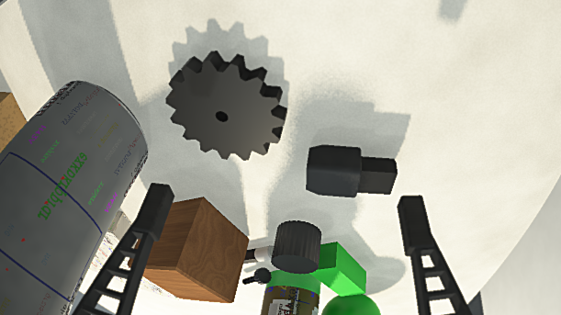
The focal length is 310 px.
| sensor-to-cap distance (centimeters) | 16.6 |
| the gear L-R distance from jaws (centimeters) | left 2.2 |
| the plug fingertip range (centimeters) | 3.4 |
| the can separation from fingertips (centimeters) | 9.2 |
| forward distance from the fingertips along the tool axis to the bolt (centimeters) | 2.9 |
